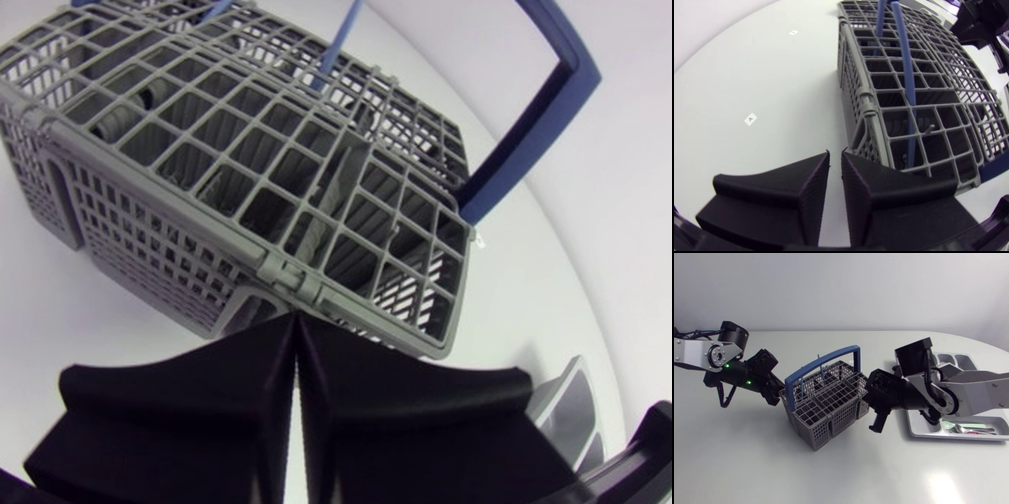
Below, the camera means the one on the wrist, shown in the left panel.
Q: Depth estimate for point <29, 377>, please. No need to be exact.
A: Roughly 12 cm.
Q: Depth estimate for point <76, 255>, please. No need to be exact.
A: Roughly 16 cm.
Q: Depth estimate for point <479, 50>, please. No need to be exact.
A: Roughly 52 cm.
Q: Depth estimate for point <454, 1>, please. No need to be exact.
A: Roughly 51 cm.
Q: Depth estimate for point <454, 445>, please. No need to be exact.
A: Roughly 4 cm.
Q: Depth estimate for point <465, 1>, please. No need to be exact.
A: Roughly 49 cm.
